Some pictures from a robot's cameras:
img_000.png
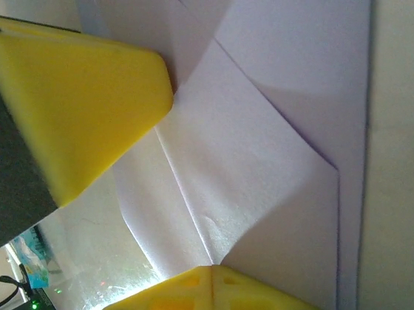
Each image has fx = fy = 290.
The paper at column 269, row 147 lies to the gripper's right.
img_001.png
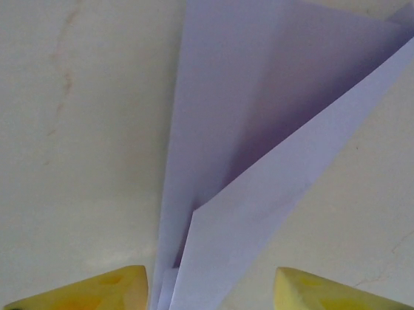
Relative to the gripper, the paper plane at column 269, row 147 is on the right.
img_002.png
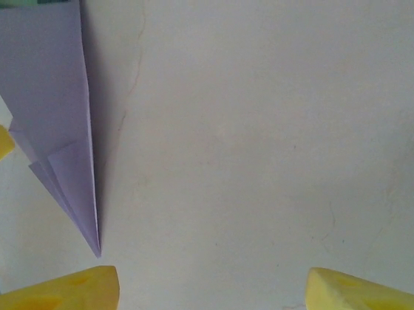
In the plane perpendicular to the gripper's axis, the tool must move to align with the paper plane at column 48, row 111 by 12.6 cm to the left and 1.8 cm up.
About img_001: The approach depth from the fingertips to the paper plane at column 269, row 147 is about 3.8 cm.
